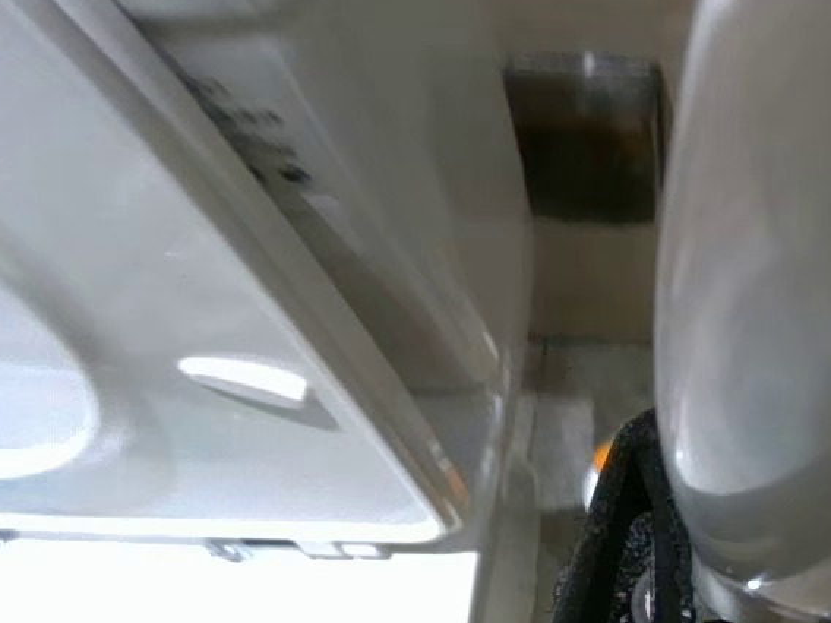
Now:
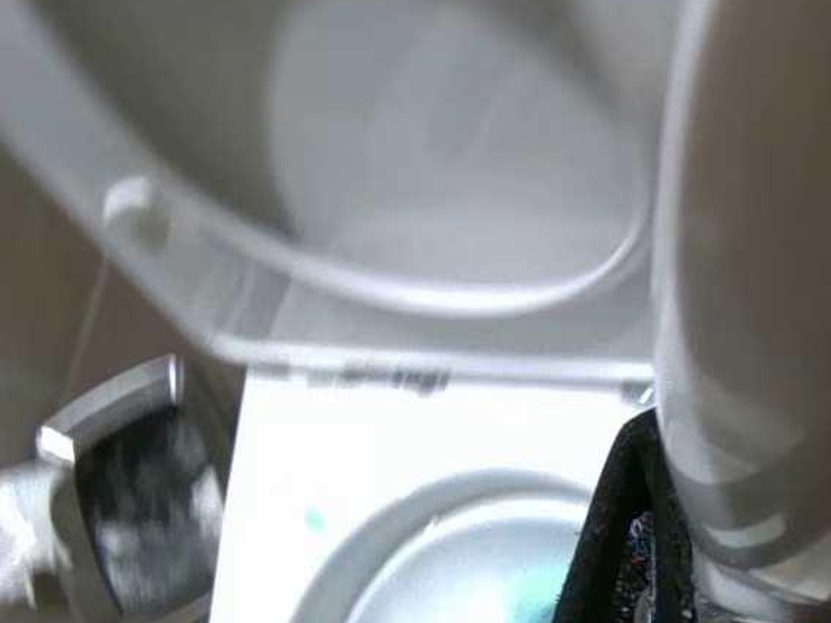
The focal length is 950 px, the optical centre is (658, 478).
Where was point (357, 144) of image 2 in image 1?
out of view
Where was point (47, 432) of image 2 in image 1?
out of view
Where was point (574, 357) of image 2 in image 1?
[121, 518]
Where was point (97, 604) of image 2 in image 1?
out of view
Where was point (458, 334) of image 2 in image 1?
out of view
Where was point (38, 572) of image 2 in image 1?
out of view
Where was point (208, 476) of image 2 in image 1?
out of view
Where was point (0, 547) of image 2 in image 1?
out of view
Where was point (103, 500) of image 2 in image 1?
out of view
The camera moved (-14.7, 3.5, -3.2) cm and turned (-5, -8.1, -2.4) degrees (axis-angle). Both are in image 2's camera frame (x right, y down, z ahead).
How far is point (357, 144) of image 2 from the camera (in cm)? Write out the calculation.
In image 1: out of view, so can't triangulate
Depth ≈ 43.1 cm
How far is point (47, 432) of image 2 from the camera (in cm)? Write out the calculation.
In image 1: out of view, so can't triangulate
Depth ≈ 79.1 cm
